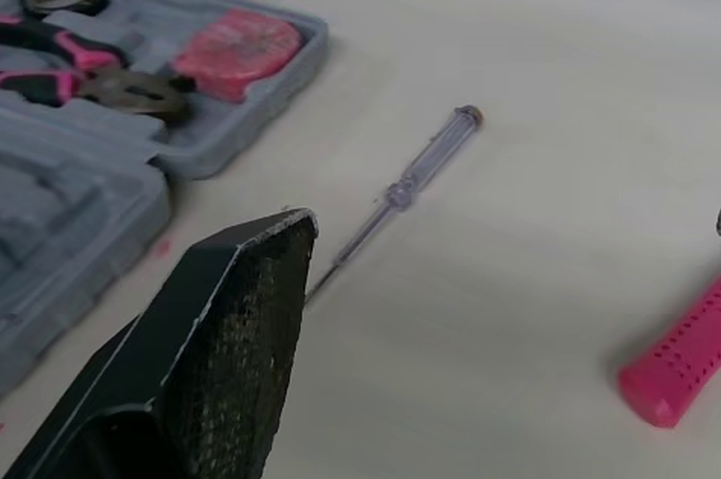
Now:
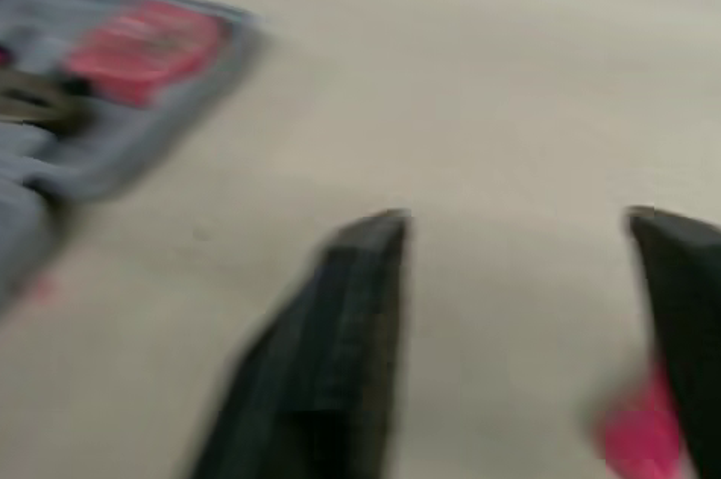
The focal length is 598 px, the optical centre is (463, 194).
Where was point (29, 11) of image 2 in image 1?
[137, 19]
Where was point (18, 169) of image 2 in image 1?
[143, 151]
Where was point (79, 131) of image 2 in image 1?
[185, 122]
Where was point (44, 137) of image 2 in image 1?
[160, 125]
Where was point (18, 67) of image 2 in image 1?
[135, 68]
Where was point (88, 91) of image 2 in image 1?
[193, 88]
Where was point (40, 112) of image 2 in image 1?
[155, 105]
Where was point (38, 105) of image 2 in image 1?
[154, 99]
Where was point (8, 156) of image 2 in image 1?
[133, 141]
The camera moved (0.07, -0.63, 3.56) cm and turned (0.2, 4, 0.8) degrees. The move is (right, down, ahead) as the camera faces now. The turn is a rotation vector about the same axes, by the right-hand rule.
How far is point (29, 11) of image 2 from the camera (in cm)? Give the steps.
Match in image 1: (137, 19)
Lens distortion: too large to triangulate
Depth by eye: about 28.2 cm
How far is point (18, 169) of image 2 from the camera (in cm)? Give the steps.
Match in image 1: (143, 151)
Lens distortion: small
Corrected for the turn = (143, 151) rotated by (-0.2, -4, -0.8) degrees = (87, 156)
Disparity in x = 87 - 18 = 69 px
Pixels from centre = 87 - 463 = -376 px
Depth = (focal length * move right - pixels from centre * move ahead) / disparity = (598 * 0.07 - (-376) * 3.56) / 69 = (41.86 - (-1338.56)) / 69 = 1380.42 / 69 = 20.0 cm
